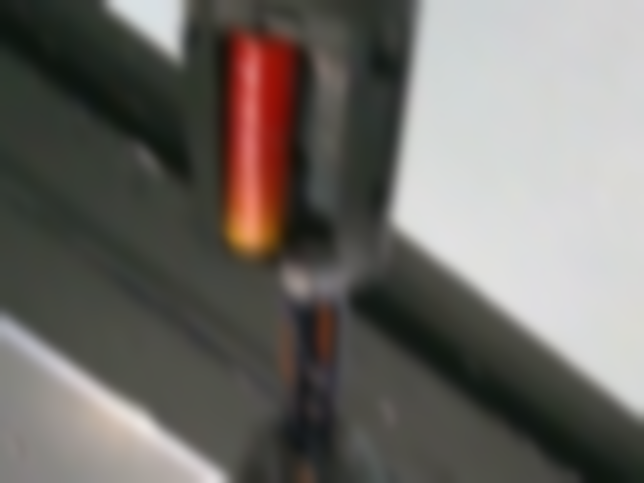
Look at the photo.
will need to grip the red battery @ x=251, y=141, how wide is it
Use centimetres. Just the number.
1.1

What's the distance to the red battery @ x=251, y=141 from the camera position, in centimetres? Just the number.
14.8

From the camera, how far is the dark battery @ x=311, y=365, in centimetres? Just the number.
13.4

